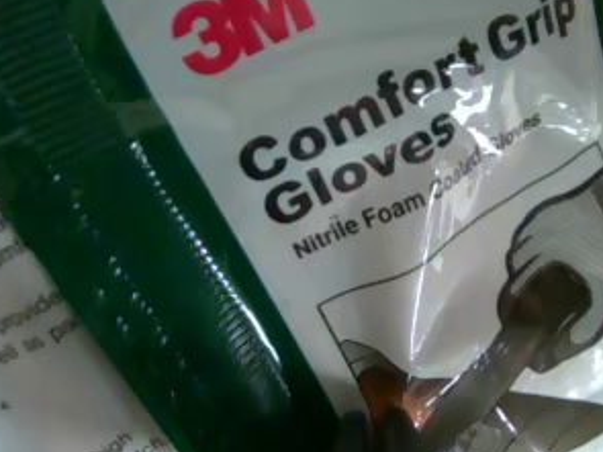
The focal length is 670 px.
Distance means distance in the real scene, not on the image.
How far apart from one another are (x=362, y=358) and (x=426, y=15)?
46 mm

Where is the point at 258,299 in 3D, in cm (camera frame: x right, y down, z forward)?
(-0.5, 0.9, 8.8)

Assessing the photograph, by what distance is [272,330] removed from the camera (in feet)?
0.29

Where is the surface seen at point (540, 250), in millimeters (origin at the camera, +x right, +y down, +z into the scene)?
(34, 3, 91)

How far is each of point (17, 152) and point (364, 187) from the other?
0.04m

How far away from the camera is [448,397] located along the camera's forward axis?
92 millimetres

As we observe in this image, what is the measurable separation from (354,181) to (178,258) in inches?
0.95

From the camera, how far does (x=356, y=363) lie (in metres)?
0.09

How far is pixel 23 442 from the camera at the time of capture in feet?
0.29

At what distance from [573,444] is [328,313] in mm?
43

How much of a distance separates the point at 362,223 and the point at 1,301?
45 millimetres

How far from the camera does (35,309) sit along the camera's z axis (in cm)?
8.6

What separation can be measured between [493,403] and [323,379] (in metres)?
0.03

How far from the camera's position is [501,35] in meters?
0.09

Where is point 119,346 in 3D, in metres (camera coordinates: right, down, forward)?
(-0.023, 0.015, 0.088)

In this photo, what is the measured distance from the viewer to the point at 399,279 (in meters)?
0.09

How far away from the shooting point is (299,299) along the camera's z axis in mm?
88

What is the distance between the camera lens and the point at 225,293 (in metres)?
0.09
